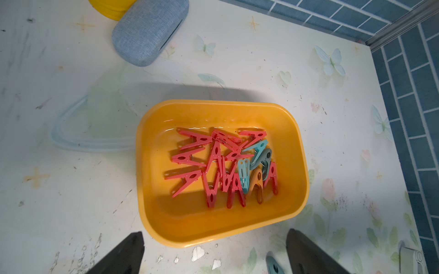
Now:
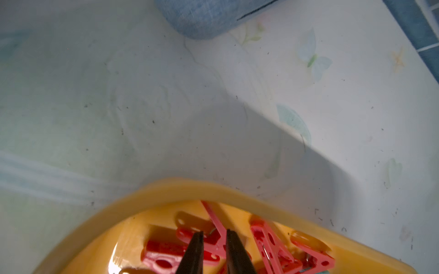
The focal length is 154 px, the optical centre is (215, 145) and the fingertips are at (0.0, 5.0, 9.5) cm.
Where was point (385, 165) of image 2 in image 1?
[277, 76]
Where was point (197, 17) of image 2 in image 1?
[144, 57]
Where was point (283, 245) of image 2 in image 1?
[234, 137]
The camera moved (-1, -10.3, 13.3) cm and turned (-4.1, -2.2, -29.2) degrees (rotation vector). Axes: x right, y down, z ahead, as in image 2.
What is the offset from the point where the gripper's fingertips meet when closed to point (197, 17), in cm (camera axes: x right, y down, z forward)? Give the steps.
Same point in image 1: (144, 57)
Lens distortion: small
Corrected for the turn = (144, 57) rotated by (4.1, 2.2, 29.2) degrees = (204, 20)
Disparity in x = 204 - 197 = 7 px, too small to triangulate
Depth ≈ 8.6 cm
Right of the camera ≈ -1.0 cm
Down from the camera ≈ -6.7 cm
From the fingertips = (right, down, depth) - fingertips = (-1.0, -6.7, 8.6) - (0.0, 5.0, 9.5) = (-1.0, -11.7, -0.9) cm
Between the fingers? no
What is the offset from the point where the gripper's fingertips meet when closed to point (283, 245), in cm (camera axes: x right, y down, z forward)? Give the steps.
Same point in image 1: (234, 137)
Lens distortion: small
Corrected for the turn = (234, 137) rotated by (4.1, 2.2, 29.2) degrees = (244, 138)
Disparity in y = 138 - 245 = -107 px
Pixels from centre = 138 - 145 = -7 px
Depth = (focal length · move down - pixels from centre · move ahead) / disparity = (154 · (-10.3) - (-7) · 13.3) / (-107) = (-1586.2 - (-93.1)) / (-107) = -1493.1 / (-107) = 14.0 cm
Right of the camera ≈ 6.2 cm
Down from the camera ≈ 8.5 cm
From the fingertips = (right, down, depth) - fingertips = (6.2, 8.5, 14.0) - (0.0, 5.0, 9.5) = (6.2, 3.5, 4.5) cm
Between the fingers? no
